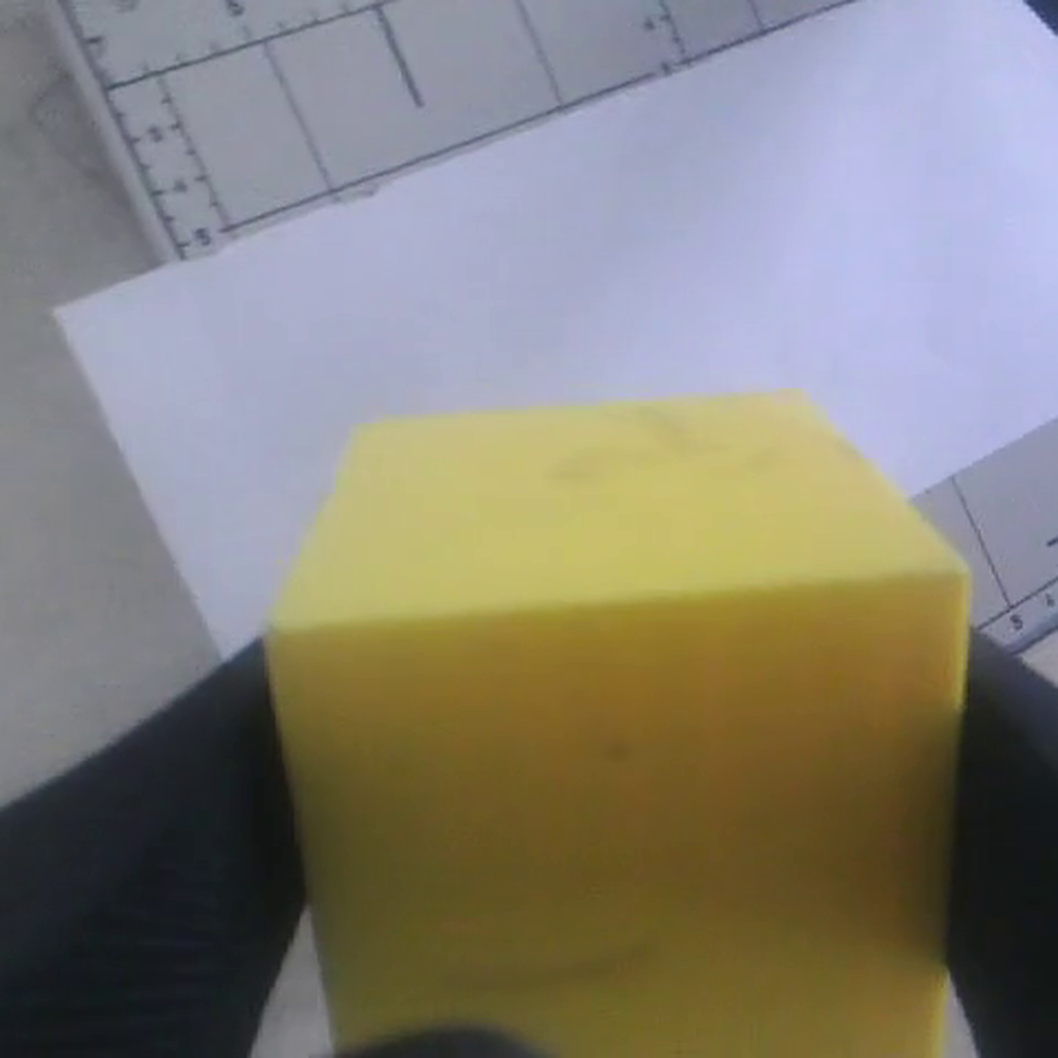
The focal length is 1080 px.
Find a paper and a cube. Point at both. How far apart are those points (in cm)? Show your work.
Paper: pixel (891, 210), depth ≈ 25.0 cm
Cube: pixel (618, 662), depth ≈ 9.6 cm
Offset in the image plane ≈ 9.9 cm
Depth offset = 25.0 - 9.6 = 15.4 cm
Total distance = √(offset in the image plane² + depth offset²) = √(9.9² + 15.4²) = 18.3 cm
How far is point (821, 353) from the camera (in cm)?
24.1
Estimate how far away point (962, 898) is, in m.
0.10
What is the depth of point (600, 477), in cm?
12.2
